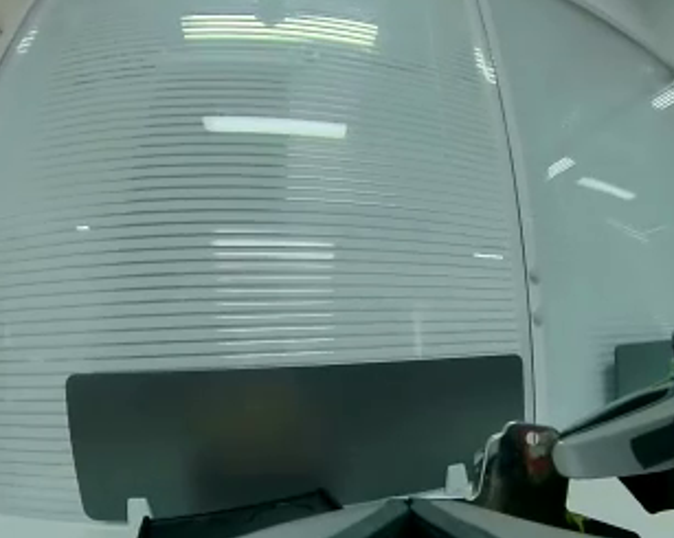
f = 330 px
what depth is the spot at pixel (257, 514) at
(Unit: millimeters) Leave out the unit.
347

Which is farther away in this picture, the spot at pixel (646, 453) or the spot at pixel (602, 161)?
spot at pixel (602, 161)

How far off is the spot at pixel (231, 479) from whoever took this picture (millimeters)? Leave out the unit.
444

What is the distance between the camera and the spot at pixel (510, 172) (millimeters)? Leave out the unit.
706

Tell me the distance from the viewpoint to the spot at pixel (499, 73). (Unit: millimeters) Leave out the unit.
779

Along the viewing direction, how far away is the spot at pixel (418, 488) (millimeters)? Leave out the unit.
474

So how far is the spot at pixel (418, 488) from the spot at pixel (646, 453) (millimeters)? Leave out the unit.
464

